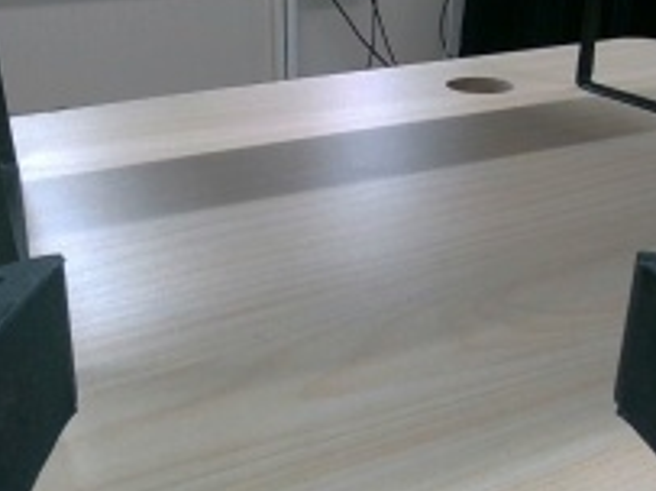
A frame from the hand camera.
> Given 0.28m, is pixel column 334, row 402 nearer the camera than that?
yes
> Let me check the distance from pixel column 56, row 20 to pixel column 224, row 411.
about 1.26m
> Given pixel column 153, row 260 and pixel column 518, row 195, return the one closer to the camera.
pixel column 153, row 260
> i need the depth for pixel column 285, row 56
about 1.44m
